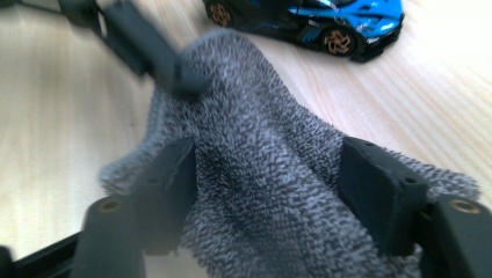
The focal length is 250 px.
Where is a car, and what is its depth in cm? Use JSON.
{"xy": [349, 28], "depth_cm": 15.0}
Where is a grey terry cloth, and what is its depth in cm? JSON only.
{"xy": [272, 227], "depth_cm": 7.9}
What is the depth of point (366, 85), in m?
0.15
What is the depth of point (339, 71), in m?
0.16
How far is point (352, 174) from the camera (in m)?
0.09
